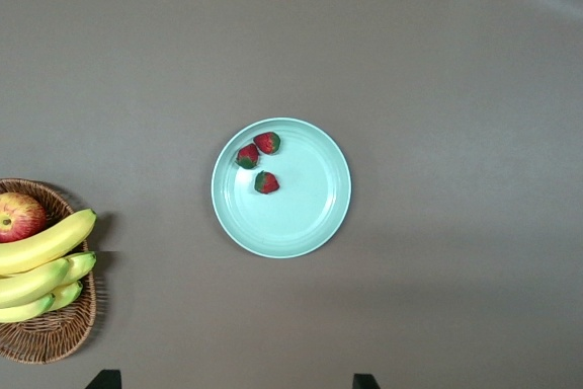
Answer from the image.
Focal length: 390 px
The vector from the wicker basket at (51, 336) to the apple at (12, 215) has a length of 20.2 centimetres.
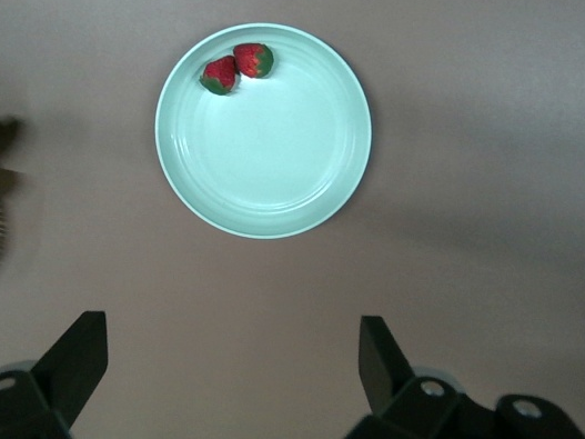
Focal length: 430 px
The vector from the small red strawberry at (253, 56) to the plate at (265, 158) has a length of 9.8 centimetres.
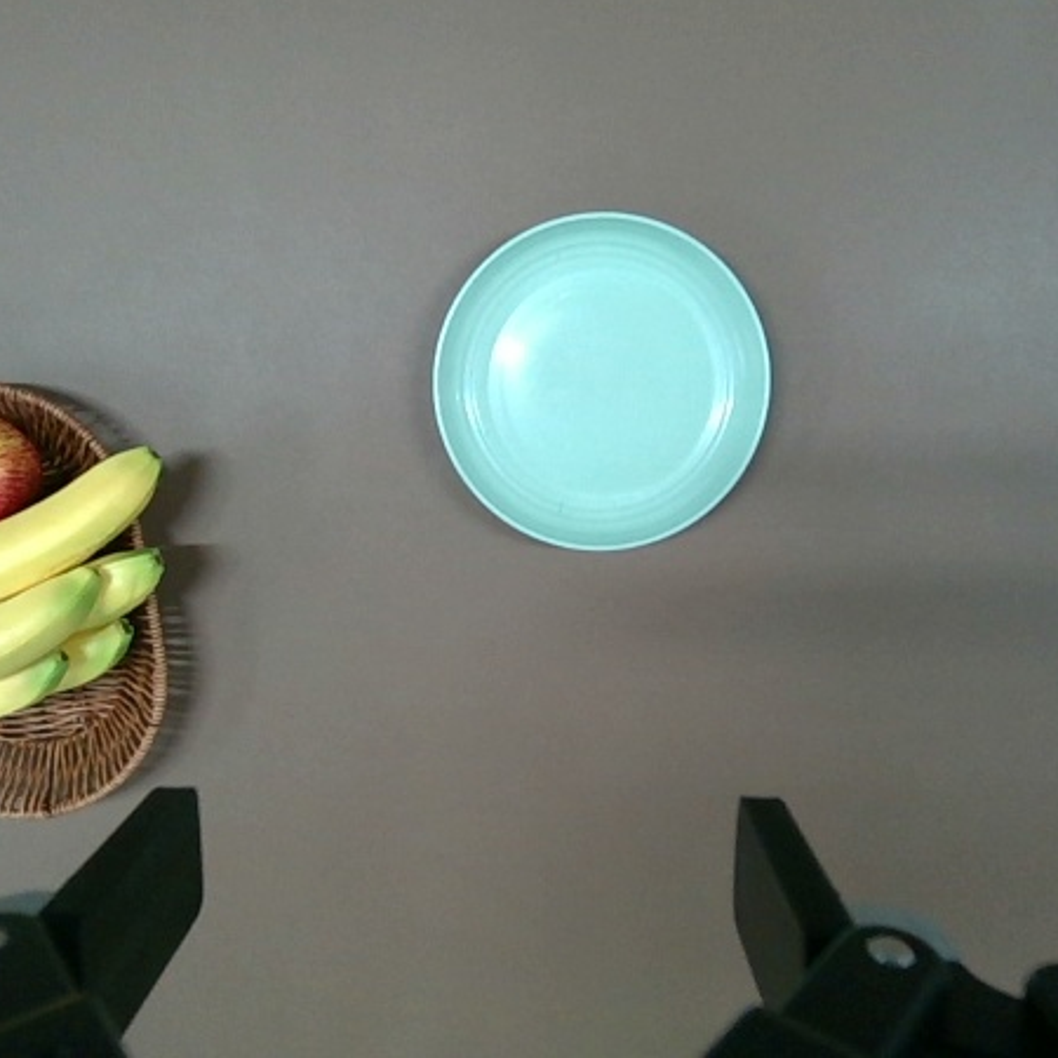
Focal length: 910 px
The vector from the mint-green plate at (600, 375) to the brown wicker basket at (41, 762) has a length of 44.3 centimetres.
